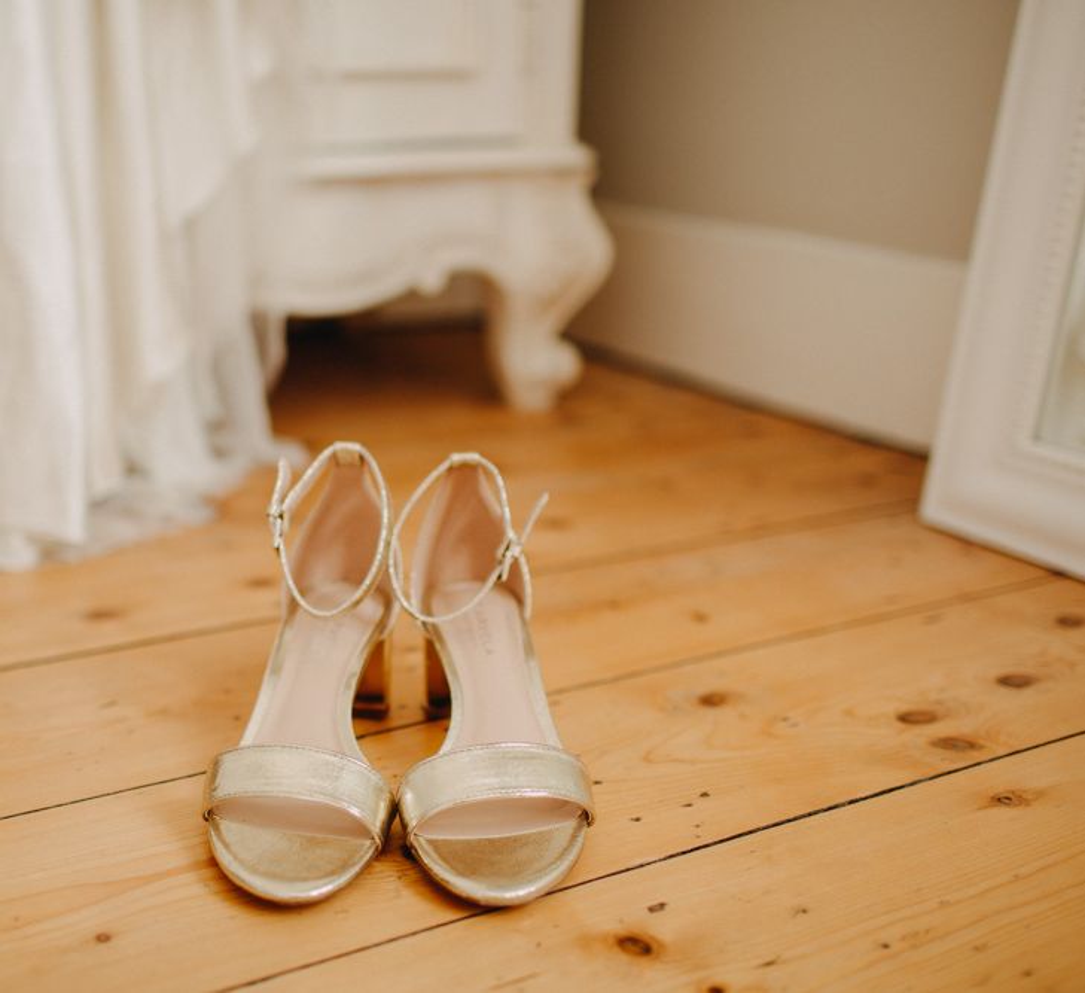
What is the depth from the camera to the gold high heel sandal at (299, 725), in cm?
69.4
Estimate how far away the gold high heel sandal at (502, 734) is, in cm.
69.3
